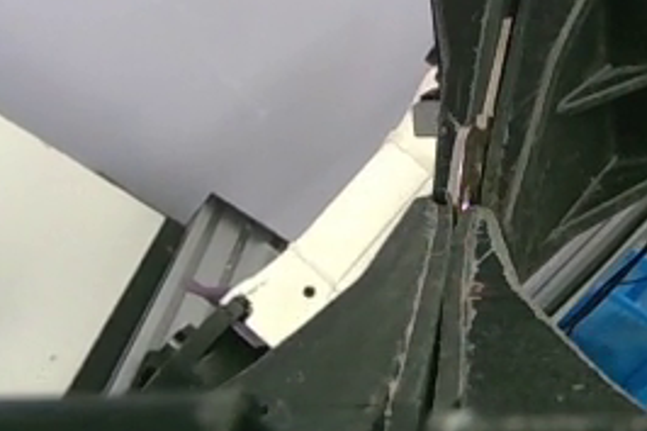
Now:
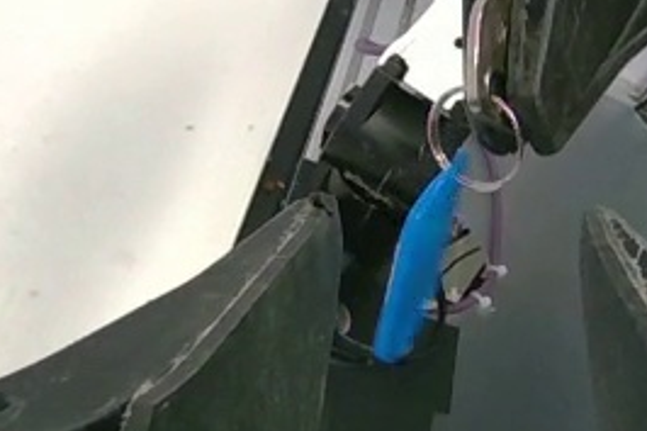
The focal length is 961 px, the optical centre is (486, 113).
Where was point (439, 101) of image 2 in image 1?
[276, 346]
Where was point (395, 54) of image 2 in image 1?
[240, 295]
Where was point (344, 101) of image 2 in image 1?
[173, 341]
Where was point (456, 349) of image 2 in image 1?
out of view
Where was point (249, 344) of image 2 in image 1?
on the gripper
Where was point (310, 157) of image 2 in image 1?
[112, 398]
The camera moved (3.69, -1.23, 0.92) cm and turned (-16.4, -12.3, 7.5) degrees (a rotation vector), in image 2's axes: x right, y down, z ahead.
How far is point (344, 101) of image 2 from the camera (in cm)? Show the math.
Same point in image 1: (173, 341)
Lens distortion: small
With the camera's turn undone = (173, 341) rotated by (16.4, 12.3, -7.5) degrees = (408, 81)
Shift in x = 408 - 344 = 64 px
Pixels from centre = 408 - 486 = -78 px
Depth = (focal length * move right - pixels from centre * move ahead) / shift = (961 * 3.69 - (-78) * 0.92) / 64 = (3546.09 - (-71.76)) / 64 = 3617.85 / 64 = 56.5 cm
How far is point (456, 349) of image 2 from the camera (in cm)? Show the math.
Same point in image 1: out of view, so can't triangulate
Depth by eye ≈ 63.6 cm
